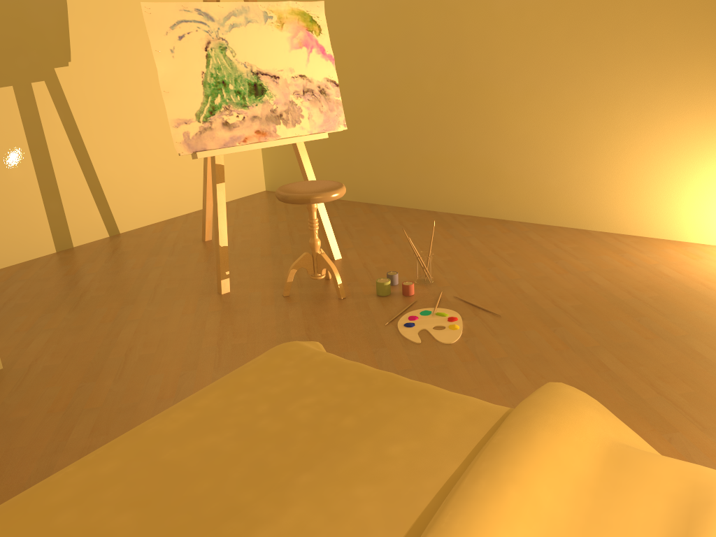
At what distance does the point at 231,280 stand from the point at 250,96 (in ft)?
3.28

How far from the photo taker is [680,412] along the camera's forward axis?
2045 mm

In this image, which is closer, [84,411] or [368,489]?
[368,489]

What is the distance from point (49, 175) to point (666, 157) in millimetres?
3819

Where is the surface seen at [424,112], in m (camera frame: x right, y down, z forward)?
(0.48, -1.12, 4.44)

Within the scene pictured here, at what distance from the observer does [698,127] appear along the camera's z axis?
3.45 m

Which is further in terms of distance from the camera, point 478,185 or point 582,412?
point 478,185

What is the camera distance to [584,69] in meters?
3.71

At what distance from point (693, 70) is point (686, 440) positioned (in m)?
2.34

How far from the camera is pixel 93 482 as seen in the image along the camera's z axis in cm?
120

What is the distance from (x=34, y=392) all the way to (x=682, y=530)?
2.26 m

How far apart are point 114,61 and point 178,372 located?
2736mm

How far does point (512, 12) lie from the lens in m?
3.86

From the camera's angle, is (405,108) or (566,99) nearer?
(566,99)

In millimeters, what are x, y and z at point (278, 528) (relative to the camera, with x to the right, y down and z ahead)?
(-136, 444, 1059)

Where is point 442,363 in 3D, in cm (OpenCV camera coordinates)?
(33, 38, 244)

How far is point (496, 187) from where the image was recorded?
4.28 meters

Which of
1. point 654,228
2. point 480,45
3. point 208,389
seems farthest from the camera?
point 480,45

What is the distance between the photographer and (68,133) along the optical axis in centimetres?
409

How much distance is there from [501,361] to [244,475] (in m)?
1.46

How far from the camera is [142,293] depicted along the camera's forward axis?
3.34 meters

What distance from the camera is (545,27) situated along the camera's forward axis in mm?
3775

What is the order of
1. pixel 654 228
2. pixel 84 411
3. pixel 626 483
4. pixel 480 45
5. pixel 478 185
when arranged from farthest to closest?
pixel 478 185 → pixel 480 45 → pixel 654 228 → pixel 84 411 → pixel 626 483
